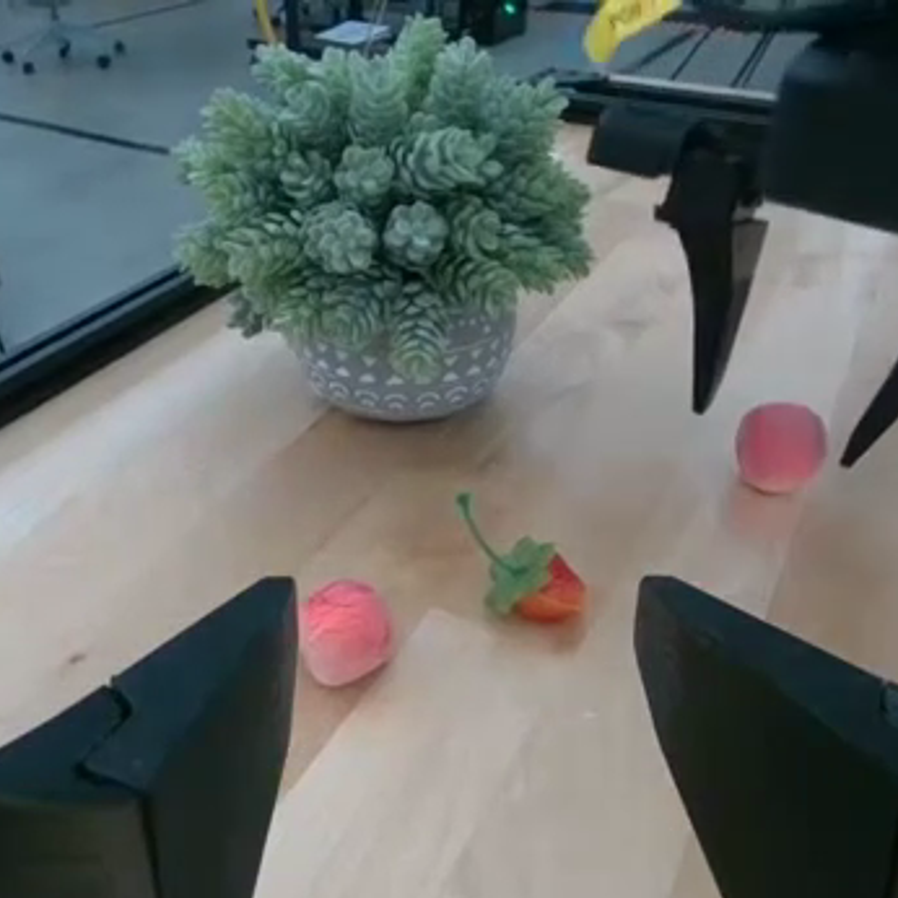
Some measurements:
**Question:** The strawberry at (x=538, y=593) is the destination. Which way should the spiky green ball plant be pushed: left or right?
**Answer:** right

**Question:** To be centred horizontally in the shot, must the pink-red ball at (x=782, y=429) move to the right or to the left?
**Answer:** left

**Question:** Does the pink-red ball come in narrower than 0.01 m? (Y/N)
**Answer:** N.

